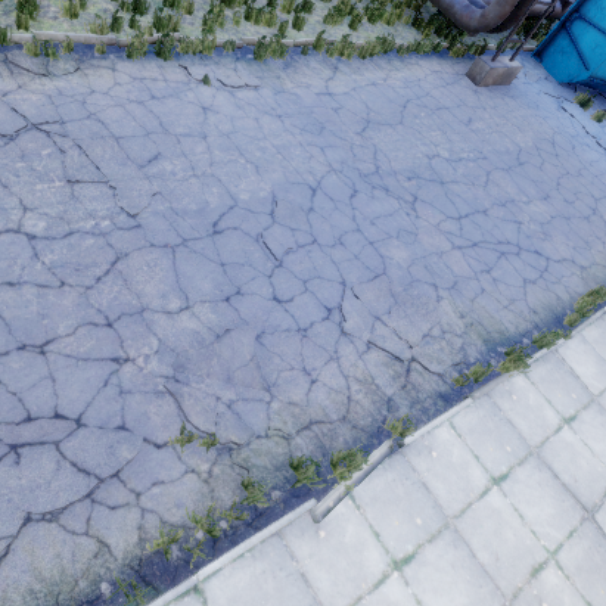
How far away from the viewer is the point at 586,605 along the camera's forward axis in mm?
5838

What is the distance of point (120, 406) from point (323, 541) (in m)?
2.67

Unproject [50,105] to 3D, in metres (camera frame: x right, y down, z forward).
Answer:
(-4.07, -3.16, 7.37)

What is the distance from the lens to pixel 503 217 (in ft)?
35.1

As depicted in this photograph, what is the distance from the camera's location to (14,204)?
603 centimetres

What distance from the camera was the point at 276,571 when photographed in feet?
15.3

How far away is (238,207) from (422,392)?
4.03m

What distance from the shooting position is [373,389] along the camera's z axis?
6.53 metres

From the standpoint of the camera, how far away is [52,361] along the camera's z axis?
4986 mm

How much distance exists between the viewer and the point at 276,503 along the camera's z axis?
16.6ft

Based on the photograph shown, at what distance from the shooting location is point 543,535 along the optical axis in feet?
20.3

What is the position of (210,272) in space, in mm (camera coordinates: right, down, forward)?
(-1346, -428, 6646)

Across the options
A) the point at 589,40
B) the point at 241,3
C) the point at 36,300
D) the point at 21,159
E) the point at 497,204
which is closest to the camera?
the point at 36,300

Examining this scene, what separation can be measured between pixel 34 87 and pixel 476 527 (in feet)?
30.2

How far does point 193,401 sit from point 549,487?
16.4 feet

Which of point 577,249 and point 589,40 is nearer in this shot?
point 577,249

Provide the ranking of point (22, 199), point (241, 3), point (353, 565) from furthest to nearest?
point (241, 3), point (22, 199), point (353, 565)

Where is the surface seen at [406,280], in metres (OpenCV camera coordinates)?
(1.69, -0.35, 8.19)

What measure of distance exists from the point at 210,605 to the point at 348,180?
7464 millimetres

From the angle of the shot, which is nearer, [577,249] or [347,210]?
[347,210]

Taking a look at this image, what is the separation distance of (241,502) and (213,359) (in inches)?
67.6

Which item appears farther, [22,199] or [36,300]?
[22,199]

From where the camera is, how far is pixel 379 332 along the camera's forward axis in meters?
7.22
